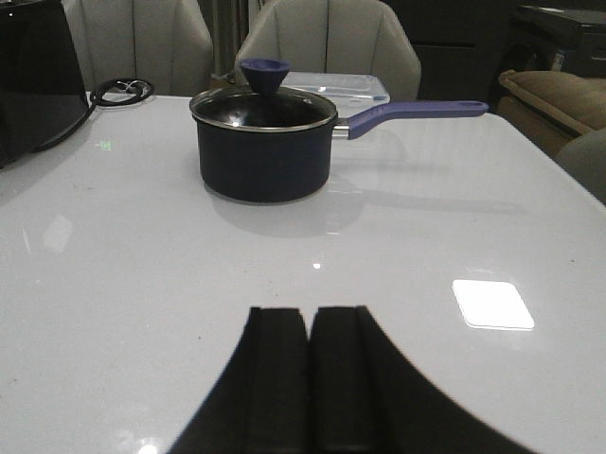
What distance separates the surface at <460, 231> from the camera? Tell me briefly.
Depth: 49.8cm.
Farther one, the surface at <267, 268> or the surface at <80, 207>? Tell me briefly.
It's the surface at <80, 207>.
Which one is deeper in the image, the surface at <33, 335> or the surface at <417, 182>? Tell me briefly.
The surface at <417, 182> is more distant.
